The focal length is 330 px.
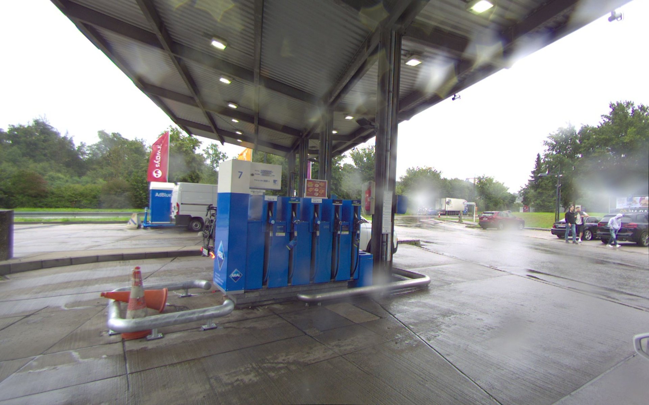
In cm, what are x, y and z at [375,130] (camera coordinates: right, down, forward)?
(93, -139, 641)

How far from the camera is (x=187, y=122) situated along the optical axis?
19895mm

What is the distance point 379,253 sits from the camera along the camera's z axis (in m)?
6.41

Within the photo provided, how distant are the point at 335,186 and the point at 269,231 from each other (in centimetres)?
5042

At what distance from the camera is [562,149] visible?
49.6 metres

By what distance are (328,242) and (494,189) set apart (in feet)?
270

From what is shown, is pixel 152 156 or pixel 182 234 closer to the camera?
pixel 182 234

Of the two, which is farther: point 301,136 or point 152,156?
point 152,156

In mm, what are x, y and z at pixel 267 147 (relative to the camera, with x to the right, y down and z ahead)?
(-4560, -4264, 25512)

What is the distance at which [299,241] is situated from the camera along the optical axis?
519cm

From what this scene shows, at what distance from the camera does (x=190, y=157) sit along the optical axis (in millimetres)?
41790

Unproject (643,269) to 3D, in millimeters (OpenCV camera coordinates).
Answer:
(8243, 1610, 8661)

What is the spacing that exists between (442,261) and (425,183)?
69607 millimetres

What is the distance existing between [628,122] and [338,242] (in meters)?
53.3

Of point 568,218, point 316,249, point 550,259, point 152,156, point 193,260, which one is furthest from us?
point 152,156

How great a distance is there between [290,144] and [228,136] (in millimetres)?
4890

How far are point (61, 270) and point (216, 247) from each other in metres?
4.40

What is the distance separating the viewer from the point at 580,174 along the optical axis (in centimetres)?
4380

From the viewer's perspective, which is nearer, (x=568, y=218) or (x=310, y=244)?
(x=310, y=244)

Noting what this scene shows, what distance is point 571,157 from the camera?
48443 mm

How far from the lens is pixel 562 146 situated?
5130 centimetres

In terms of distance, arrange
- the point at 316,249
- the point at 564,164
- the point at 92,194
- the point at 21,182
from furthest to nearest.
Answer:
the point at 564,164 → the point at 92,194 → the point at 21,182 → the point at 316,249

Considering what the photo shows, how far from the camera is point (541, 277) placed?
7.26 meters
